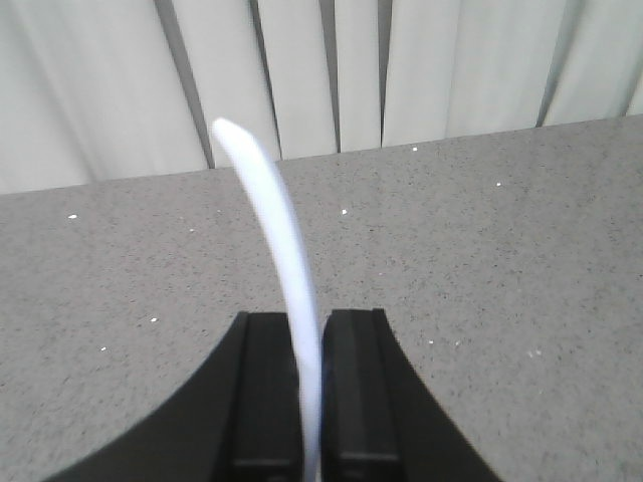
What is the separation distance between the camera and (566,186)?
2.012 feet

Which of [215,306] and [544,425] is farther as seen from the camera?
[215,306]

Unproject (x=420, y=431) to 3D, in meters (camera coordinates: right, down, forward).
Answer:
(0.017, 0.032, 0.075)

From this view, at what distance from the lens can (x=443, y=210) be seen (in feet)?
1.95

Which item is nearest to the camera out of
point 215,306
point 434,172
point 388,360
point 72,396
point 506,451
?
point 388,360

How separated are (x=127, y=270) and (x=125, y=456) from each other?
527mm

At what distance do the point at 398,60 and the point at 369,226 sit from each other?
20.8 centimetres

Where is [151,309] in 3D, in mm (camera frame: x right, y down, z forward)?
(-164, 91, 516)

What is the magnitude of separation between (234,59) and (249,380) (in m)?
0.55

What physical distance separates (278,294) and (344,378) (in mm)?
435

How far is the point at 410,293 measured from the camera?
508 mm

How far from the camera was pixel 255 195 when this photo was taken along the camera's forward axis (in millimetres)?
93

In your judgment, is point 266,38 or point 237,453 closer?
point 237,453

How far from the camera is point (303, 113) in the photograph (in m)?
0.64

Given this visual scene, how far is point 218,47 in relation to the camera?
57.2 cm

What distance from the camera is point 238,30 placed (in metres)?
0.56

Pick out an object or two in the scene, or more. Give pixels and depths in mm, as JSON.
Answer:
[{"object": "spoon", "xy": [271, 210], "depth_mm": 92}]

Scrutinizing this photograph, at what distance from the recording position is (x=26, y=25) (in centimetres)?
56.5
